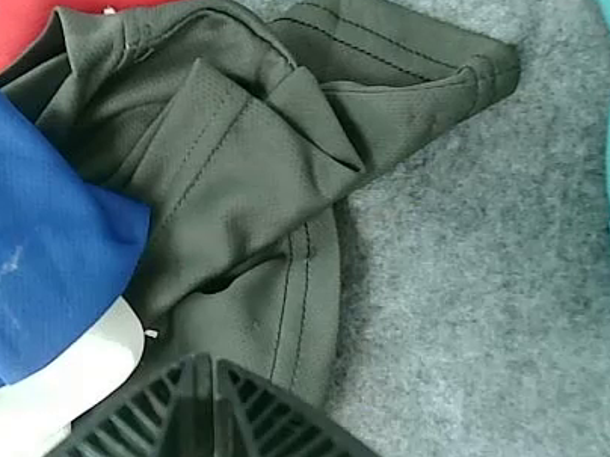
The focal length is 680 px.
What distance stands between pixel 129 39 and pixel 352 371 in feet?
0.40

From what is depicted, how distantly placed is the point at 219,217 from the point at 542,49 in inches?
4.41

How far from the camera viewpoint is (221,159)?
0.657 ft

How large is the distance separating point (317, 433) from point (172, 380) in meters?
0.03

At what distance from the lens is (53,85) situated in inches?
7.52

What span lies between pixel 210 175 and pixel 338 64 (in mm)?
57

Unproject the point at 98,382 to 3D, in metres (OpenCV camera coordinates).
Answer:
(-0.060, 0.045, 0.194)

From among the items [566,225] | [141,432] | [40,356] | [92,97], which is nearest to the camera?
[141,432]

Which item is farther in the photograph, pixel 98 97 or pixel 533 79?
pixel 533 79

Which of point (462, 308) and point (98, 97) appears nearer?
point (98, 97)

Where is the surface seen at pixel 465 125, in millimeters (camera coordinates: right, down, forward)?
(51, -32, 223)

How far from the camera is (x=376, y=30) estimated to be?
0.728ft

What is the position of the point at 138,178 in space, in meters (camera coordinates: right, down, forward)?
(-0.051, -0.015, 0.204)

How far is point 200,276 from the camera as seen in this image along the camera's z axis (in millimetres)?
207

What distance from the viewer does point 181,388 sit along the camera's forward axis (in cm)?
11.7

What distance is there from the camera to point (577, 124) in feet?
0.71

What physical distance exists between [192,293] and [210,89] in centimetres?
6.2

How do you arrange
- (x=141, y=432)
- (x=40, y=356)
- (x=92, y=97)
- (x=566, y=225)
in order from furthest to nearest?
1. (x=566, y=225)
2. (x=92, y=97)
3. (x=40, y=356)
4. (x=141, y=432)

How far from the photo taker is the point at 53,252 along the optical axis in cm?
17.5

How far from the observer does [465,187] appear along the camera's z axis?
8.70 inches

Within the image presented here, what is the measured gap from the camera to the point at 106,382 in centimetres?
19.5

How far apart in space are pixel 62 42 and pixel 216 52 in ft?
0.15

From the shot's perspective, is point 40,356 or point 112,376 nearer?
point 40,356
